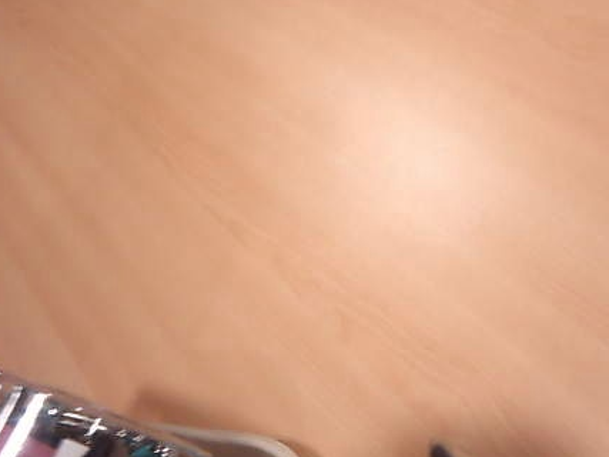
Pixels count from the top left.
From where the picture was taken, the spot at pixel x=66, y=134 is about 21.9 inches away.
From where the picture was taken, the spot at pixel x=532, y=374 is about 11.8 inches away.
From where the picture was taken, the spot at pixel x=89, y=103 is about 22.2 inches away.
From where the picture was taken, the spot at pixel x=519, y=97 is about 14.6 inches away.
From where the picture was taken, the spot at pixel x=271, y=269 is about 15.5 inches away.
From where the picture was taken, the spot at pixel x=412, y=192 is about 14.7 inches away.
